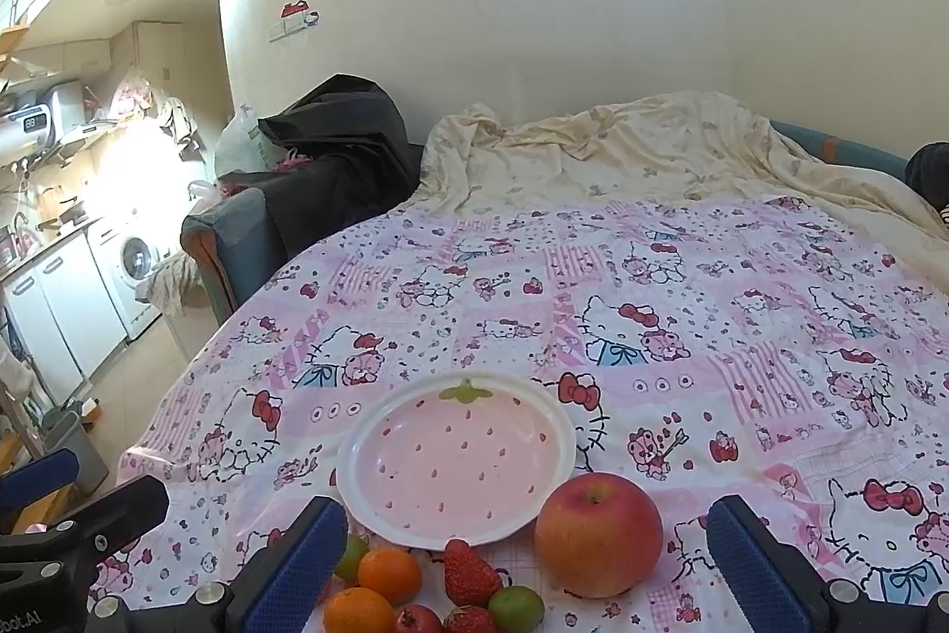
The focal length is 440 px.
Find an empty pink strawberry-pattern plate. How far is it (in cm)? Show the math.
Location: (459, 459)
Edges: (337, 477), (575, 441)
Span in pixels = sqrt((575 - 337)^2 + (477 - 441)^2) = 241 px
Actual span: about 19.6 cm
Distance from the camera = focal length * actual span / span in pixels = 440 * 19.6 / 241 = 35.8 cm
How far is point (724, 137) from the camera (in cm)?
118.3
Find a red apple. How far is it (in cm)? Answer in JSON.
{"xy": [598, 534], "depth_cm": 23.3}
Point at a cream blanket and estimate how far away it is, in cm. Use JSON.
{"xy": [686, 144], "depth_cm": 124.0}
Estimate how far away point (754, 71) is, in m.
1.188
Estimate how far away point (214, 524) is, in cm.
28.9
